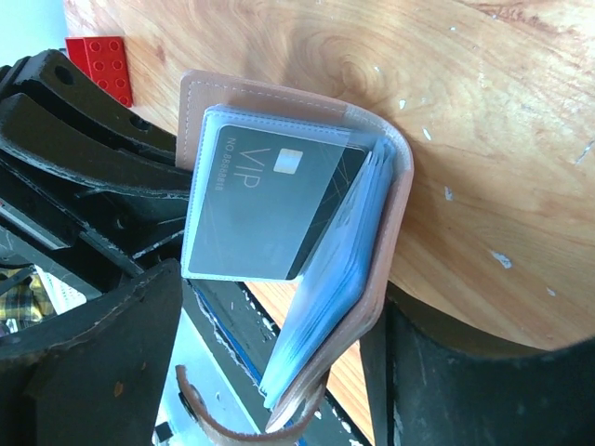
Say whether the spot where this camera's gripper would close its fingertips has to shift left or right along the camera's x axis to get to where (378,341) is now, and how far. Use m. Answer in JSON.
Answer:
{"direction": "right", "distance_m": 0.033}

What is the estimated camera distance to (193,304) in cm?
37.9

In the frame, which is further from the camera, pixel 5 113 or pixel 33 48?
pixel 33 48

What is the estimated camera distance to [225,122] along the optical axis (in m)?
0.130

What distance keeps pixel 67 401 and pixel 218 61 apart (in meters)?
0.204

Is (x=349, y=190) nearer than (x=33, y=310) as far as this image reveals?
Yes

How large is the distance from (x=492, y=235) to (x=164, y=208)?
0.126 meters

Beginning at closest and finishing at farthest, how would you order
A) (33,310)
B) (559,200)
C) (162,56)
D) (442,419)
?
(442,419)
(559,200)
(162,56)
(33,310)

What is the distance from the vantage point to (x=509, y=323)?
129mm

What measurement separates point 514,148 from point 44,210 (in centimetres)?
15.6

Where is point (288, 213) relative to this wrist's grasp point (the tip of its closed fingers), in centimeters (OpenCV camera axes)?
(0.8, -2.1, 1.1)

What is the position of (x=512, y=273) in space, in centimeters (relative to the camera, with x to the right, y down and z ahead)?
(6.6, 1.5, 12.4)

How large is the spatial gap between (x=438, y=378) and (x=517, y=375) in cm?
2.2

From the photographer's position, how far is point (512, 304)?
0.127 meters

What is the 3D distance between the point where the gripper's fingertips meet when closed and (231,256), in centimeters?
3.1

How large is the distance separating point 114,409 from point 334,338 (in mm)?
56

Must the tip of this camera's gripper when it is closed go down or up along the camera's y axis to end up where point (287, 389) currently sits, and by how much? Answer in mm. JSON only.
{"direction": "down", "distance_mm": 34}

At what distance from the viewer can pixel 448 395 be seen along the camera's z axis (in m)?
0.064

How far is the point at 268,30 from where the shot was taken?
0.186 m

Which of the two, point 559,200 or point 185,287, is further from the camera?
point 185,287

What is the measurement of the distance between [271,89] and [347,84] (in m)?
0.037

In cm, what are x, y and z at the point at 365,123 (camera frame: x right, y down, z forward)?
(2.4, -3.5, 14.2)

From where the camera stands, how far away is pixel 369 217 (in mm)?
116

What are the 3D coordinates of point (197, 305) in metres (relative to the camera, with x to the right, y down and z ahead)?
(-0.095, 0.077, 0.373)

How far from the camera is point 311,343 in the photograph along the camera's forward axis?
115mm

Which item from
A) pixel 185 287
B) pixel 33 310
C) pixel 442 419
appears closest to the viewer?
pixel 442 419

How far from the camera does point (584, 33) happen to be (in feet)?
0.309
